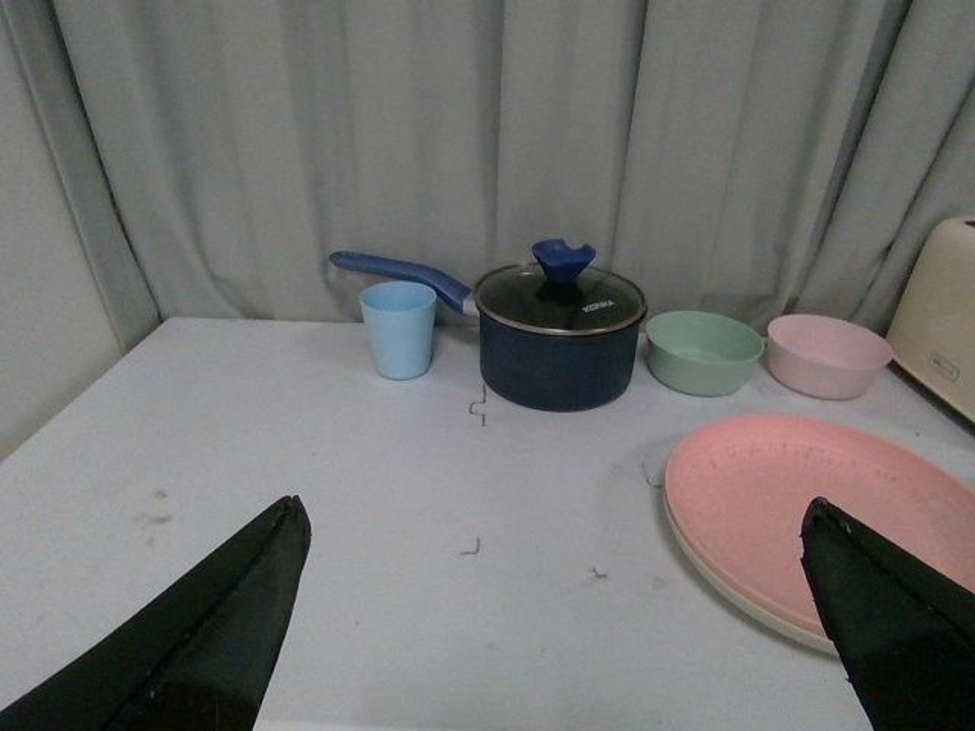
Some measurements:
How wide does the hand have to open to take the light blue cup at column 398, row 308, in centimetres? 6.3
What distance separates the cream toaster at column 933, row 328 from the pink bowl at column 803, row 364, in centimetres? 13.9
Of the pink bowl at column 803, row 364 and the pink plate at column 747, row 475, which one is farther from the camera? pink bowl
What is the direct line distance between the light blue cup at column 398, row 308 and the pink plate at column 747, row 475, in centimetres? 37.1
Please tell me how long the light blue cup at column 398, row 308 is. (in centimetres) 10.3
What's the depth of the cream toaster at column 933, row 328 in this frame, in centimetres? 60.9
